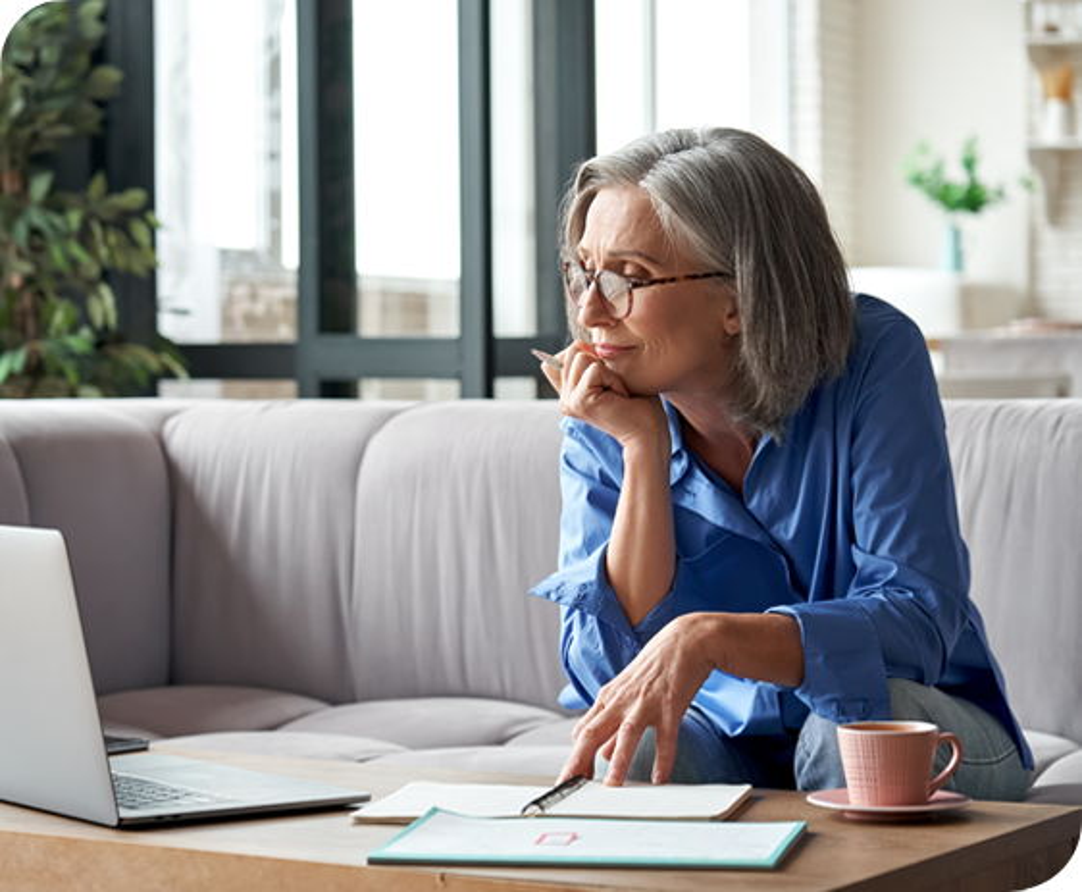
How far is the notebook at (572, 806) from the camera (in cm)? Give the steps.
Opposite edges: (374, 801), (747, 798)
Real size ≈ 33.6 cm
Size in the image = √((747 - 374)² + (801 - 798)²) = 373 px
Focal length ≈ 2590 px
Depth = focal length · real size / size in the image = 2590 · 33.6 / 373 = 233.3 cm
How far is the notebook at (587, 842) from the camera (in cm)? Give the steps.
Opposite edges: (394, 837), (797, 842)
Real size ≈ 33.8 cm
Size in the image = √((797 - 394)² + (842 - 837)²) = 403 px
Depth = focal length · real size / size in the image = 2590 · 33.8 / 403 = 217.2 cm
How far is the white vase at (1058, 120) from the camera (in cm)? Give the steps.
Opposite edges: (1056, 97), (1056, 142)
Real size ≈ 18.6 cm
Size in the image = 142 - 97 = 45 px
Depth = focal length · real size / size in the image = 2590 · 18.6 / 45 = 1070.5 cm
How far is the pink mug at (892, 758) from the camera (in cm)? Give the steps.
Opposite edges: (841, 758), (962, 758)
Real size ≈ 10.6 cm
Size in the image = 962 - 841 = 121 px
Depth = focal length · real size / size in the image = 2590 · 10.6 / 121 = 226.9 cm
